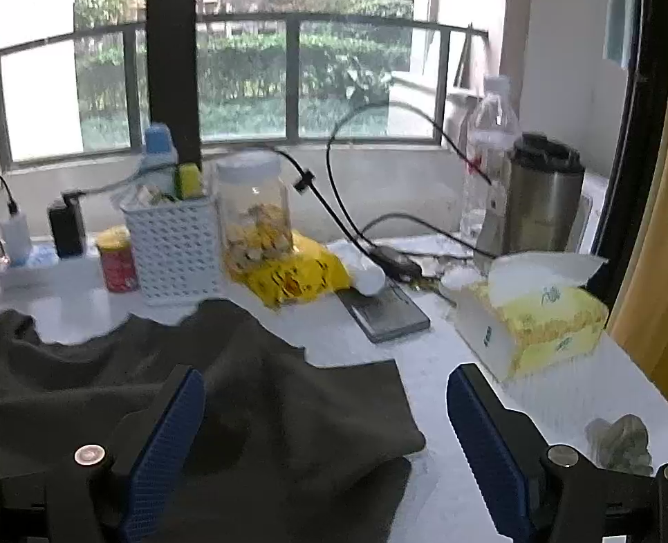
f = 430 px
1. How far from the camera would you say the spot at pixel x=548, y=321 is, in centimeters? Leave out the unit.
31.3
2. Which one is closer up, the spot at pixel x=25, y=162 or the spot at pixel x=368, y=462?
spot at pixel x=368, y=462
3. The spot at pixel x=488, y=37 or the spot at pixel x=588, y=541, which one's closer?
spot at pixel x=588, y=541
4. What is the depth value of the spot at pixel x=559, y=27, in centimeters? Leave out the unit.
157.6
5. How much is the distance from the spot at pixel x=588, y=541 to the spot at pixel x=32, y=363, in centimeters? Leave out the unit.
41.4
